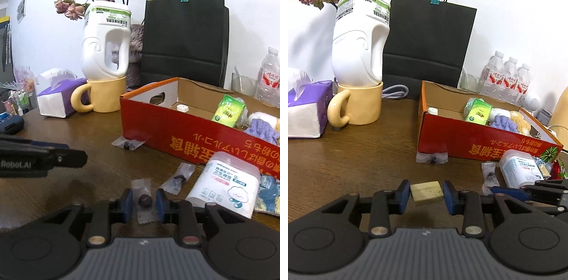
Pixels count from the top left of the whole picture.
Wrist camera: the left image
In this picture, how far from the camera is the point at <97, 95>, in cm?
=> 34.4 cm.
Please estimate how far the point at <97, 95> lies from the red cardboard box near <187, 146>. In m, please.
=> 0.239 m.
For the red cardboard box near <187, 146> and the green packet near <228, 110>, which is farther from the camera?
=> The green packet.
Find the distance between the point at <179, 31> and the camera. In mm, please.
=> 362 mm.
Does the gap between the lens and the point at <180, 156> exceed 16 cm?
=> Yep.
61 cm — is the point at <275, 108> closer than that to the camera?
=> Yep.
